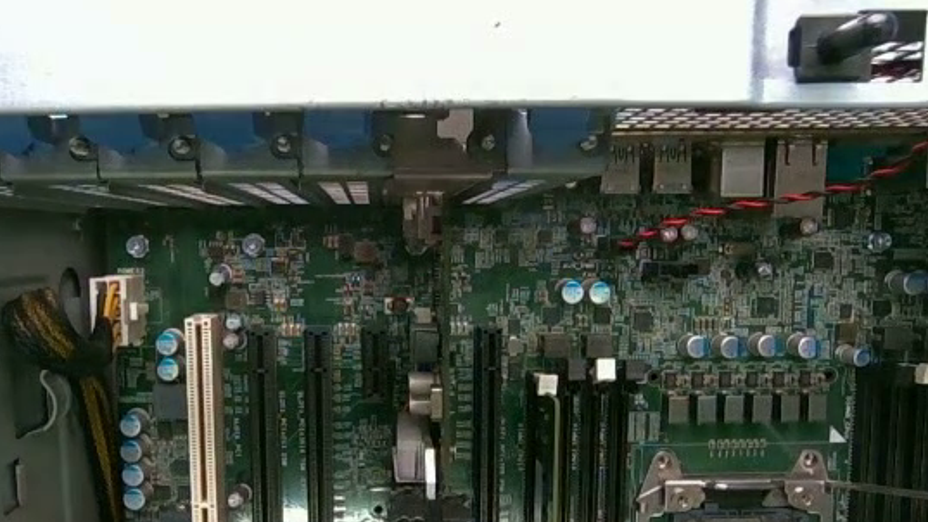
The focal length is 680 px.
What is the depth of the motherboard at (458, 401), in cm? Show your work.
Real span ≈ 30.0 cm
Opposite edges: (119, 389), (927, 418)
Apparent span = sqrt((927 - 119)^2 + (418 - 389)^2) = 809 px
Depth = focal length * real span / apparent span = 680 * 30.0 / 809 = 25.2 cm
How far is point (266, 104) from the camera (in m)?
0.096
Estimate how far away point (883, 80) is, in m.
0.098
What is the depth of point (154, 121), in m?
0.130
